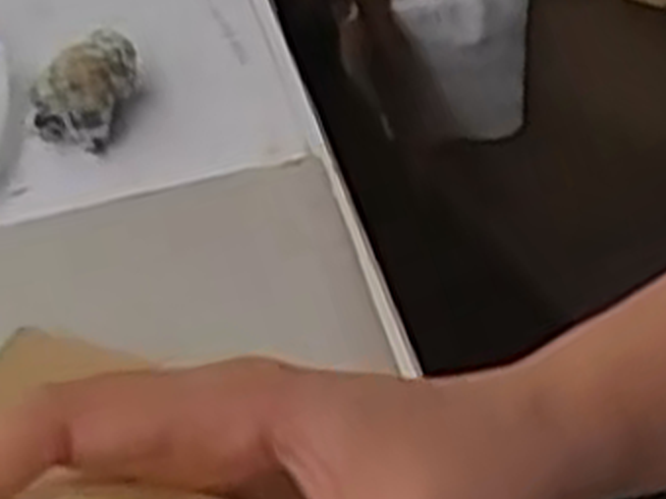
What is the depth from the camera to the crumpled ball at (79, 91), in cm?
59.9
